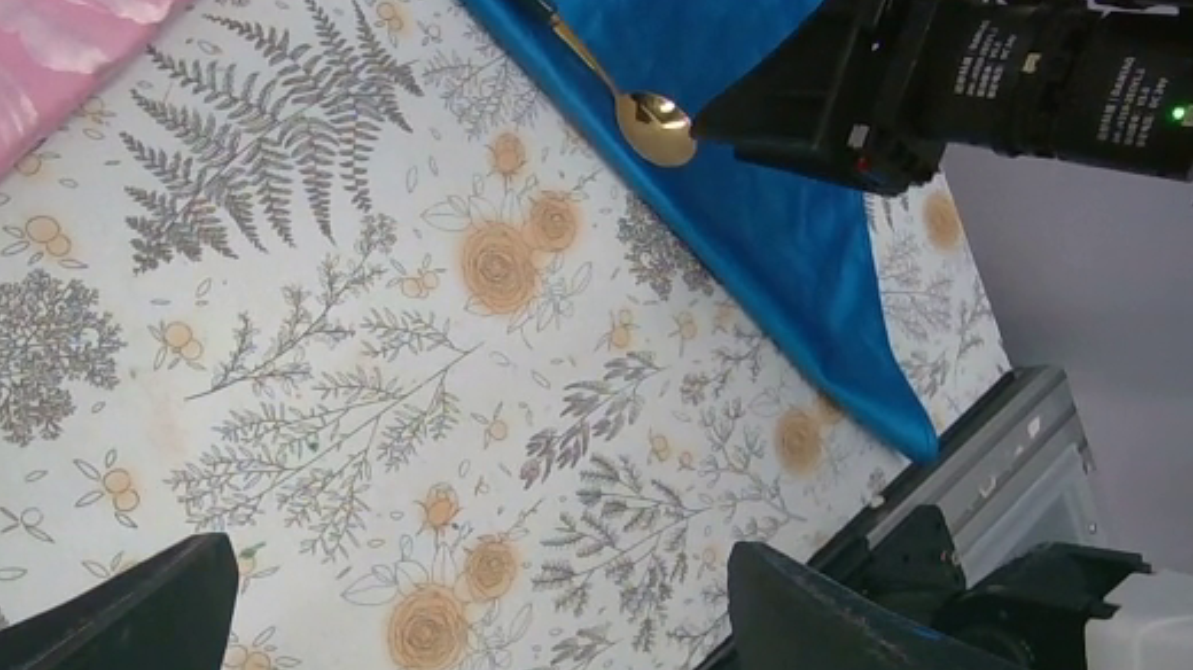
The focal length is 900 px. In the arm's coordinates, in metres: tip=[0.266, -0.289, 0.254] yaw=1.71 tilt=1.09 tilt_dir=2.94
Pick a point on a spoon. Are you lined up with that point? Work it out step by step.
Spoon: at (655, 122)
Where the gripper would land, going straight down: (158, 553)
Gap right in the image ≈ 0.229 m
Gap up in the image ≈ 0.222 m
Image right, in the arm's axes = (cos(yaw), sin(yaw)) = (cos(1.71), sin(1.71)) = (-0.139, 0.990)
Image up, in the arm's axes = (-sin(yaw), cos(yaw)) = (-0.990, -0.139)
Move = gap right × image right + gap up × image up = 0.229 × (-0.139, 0.990) + 0.222 × (-0.990, -0.139) = (-0.252, 0.196) m
New position = tip + move = (0.266, -0.289) + (-0.252, 0.196) = (0.014, -0.093) m
Length of the move = √((-0.252)² + 0.196²) = 0.319 m
Lined up (within 0.02 m)? 0.319 ≥ 0.02, so no
